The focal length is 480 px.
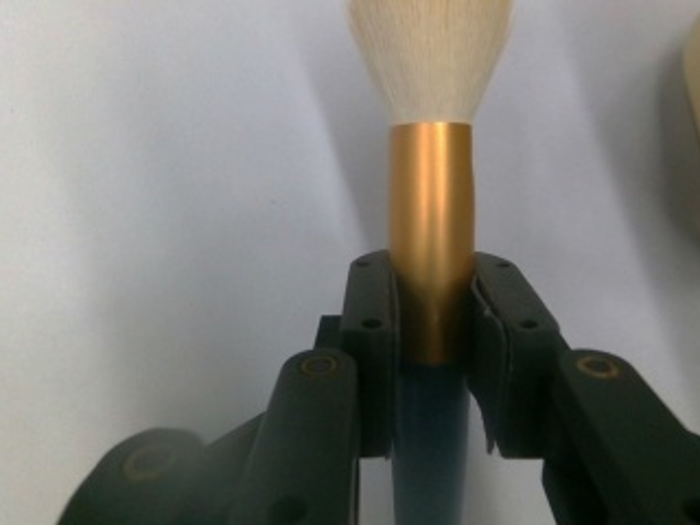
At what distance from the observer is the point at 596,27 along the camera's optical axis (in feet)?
0.424

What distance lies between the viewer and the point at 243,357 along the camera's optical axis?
13.1 centimetres

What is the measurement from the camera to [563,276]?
0.129 meters

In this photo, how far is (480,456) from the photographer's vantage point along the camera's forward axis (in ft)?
0.415

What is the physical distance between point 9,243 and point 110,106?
0.046 meters

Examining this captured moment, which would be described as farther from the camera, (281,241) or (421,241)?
(281,241)

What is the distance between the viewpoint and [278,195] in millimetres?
132

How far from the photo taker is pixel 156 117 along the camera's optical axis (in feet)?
0.436

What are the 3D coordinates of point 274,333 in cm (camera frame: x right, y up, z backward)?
(-2.0, -1.9, -13.1)

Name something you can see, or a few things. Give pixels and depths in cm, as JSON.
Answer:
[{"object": "makeup brush", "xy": [429, 219], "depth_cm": 8.2}]

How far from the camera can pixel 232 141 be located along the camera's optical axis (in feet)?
0.434

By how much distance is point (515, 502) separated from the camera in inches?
5.02

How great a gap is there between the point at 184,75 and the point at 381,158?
0.058 meters

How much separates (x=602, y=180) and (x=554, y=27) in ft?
0.150

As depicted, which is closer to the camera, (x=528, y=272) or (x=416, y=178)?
(x=416, y=178)

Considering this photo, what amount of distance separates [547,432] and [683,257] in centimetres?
9.2

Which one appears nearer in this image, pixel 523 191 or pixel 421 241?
pixel 421 241

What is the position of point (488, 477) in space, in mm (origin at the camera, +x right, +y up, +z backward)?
(38, -58, -126)
